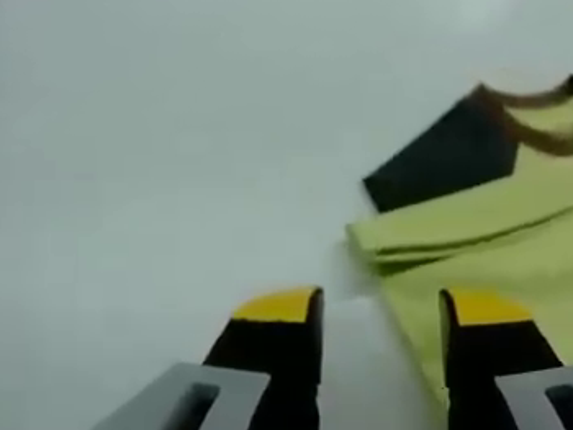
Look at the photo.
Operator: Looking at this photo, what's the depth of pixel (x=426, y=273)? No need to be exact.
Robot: Roughly 143 mm.
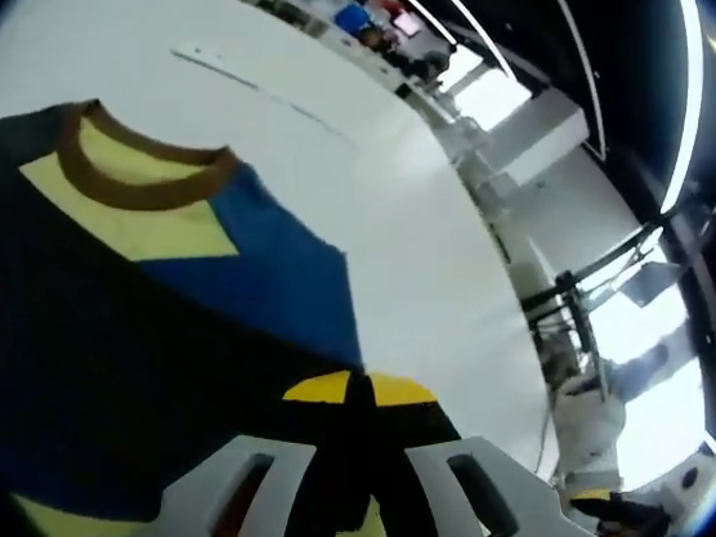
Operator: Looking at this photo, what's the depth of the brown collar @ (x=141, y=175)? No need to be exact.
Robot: Roughly 116 mm.
